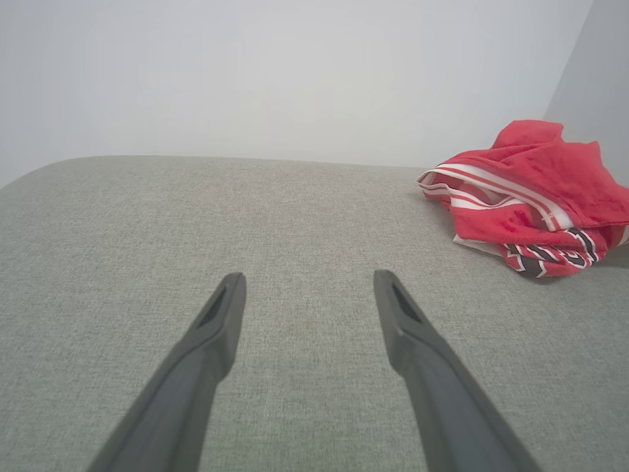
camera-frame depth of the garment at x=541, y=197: 26.8 centimeters
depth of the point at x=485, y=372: 21.2 centimeters
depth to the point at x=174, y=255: 27.2 centimeters
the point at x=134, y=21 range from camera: 49.4 centimeters
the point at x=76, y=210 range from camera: 32.7 centimeters
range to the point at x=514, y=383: 20.8 centimeters
